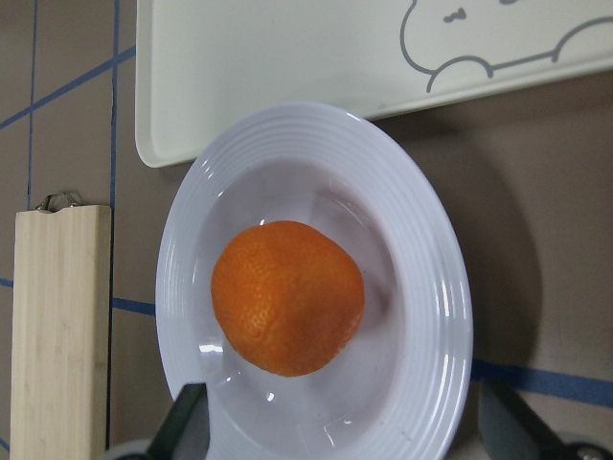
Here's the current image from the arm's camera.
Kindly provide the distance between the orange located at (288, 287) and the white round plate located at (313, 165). 69 mm
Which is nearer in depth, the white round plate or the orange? The orange
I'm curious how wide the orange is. 73 mm
